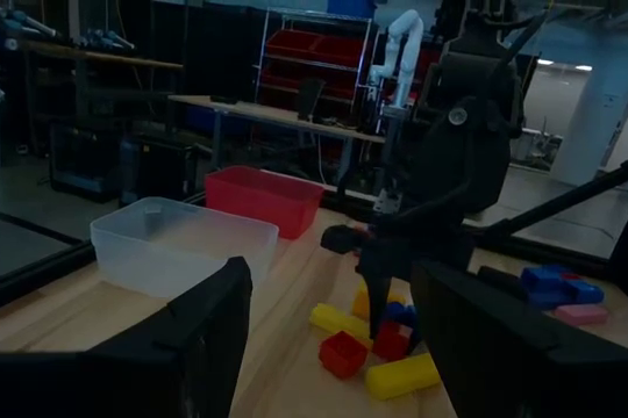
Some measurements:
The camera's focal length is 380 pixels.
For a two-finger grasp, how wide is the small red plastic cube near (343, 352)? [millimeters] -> 42 millimeters.
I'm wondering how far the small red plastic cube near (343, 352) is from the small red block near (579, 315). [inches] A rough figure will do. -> 15 inches.
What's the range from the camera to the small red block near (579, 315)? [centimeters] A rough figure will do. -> 50 centimeters.
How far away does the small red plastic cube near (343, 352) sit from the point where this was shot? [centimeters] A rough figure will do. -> 34 centimeters.
